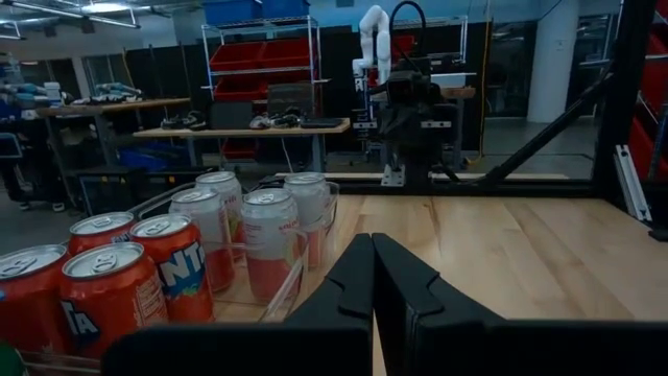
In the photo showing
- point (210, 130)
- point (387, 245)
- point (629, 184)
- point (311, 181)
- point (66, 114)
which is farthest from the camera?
point (66, 114)

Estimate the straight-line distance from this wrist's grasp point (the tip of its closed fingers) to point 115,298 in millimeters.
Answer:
227

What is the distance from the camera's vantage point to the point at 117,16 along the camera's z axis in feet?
14.98

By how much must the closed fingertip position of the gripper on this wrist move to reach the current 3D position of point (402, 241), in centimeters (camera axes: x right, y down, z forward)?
(9.6, 6.2, 43.3)

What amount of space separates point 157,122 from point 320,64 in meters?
2.01

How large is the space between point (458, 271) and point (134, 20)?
5.55 meters

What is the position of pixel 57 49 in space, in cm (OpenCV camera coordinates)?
(-377.1, -191.5, 452.8)

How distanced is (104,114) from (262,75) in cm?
159.5

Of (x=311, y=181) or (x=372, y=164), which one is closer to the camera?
(x=311, y=181)

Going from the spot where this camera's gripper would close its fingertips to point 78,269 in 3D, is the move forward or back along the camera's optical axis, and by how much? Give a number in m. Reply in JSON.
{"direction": "forward", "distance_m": 0.139}

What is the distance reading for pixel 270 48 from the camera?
11.915 ft

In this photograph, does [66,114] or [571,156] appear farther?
[571,156]

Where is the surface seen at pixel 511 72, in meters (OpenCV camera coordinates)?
(2.348, -1.582, 4.481)

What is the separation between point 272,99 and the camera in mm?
3220

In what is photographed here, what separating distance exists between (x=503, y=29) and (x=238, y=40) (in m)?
3.35

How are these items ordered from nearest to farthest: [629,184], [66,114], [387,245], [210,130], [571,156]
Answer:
[387,245]
[629,184]
[210,130]
[66,114]
[571,156]

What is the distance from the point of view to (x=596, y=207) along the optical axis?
0.63m

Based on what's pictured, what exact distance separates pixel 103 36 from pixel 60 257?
562.0 cm

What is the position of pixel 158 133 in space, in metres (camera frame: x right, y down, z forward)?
(-1.528, -0.496, 2.881)

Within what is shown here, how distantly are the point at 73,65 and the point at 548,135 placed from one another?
5806mm

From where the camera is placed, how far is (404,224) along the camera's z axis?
0.60m

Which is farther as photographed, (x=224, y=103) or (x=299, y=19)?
(x=299, y=19)

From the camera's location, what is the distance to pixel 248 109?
9.189ft

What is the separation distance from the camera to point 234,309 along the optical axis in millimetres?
396

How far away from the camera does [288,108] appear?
10.314 feet

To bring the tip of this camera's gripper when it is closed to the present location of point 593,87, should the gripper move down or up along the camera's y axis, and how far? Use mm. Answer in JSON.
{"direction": "up", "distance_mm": 216}

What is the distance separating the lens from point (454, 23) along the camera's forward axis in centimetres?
371.5
